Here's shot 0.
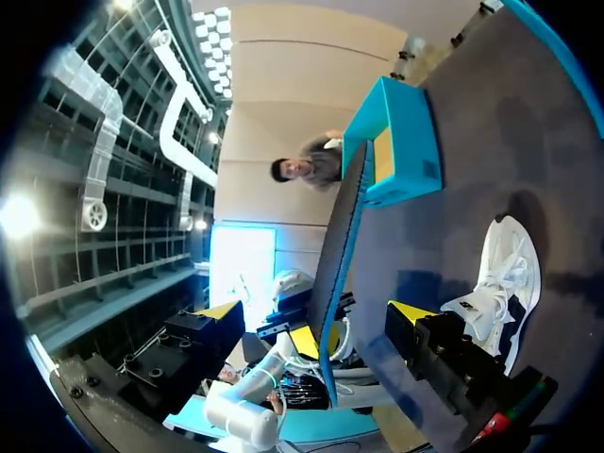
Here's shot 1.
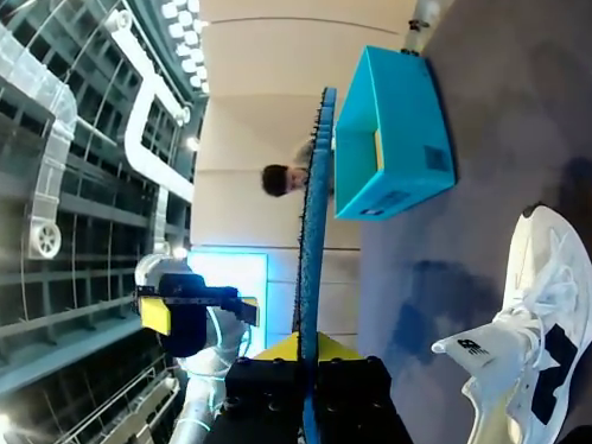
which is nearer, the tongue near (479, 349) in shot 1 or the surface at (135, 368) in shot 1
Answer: the tongue near (479, 349) in shot 1
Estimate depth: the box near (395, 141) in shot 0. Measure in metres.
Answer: roughly 0.36 m
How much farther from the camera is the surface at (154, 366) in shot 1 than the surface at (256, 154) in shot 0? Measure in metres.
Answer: 3.24 m
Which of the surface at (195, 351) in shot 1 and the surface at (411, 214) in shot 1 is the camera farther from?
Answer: the surface at (411, 214) in shot 1
